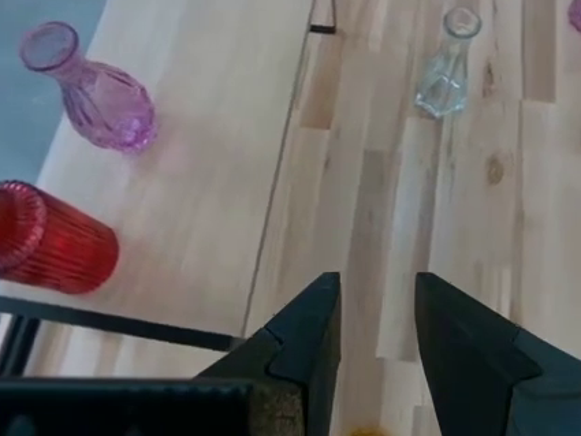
From the wrist camera's view, which side of the purple vase at 108,103 faces away from the gripper: right or left?
[A] left
[B] right
A
With the camera turning rightward, would whatever is at the centre of the current view leave the shot later or earlier than the red vase at 29,241?
[A] earlier
[B] later
B
Moving sideways, through which edge could the red vase at 29,241 leave the frame only after the longer trip: right or left?
[A] right
[B] left
A
Reading the picture upward from its lower edge, which comes last, the purple vase at 108,103 or the red vase at 29,241?
[A] the purple vase
[B] the red vase
A
